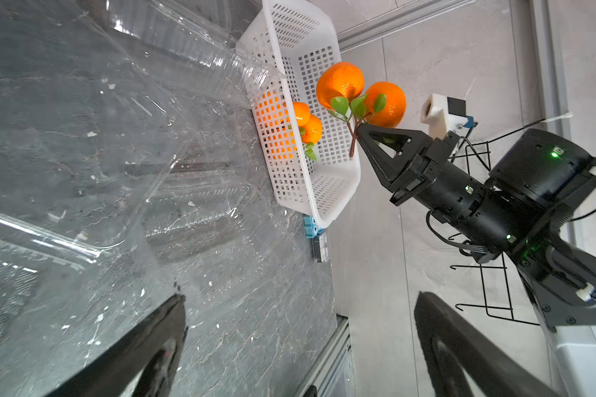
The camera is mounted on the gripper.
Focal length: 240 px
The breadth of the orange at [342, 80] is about 1.6 inches.
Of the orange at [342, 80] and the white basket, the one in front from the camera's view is the orange.
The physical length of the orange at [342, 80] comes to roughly 2.5 inches.
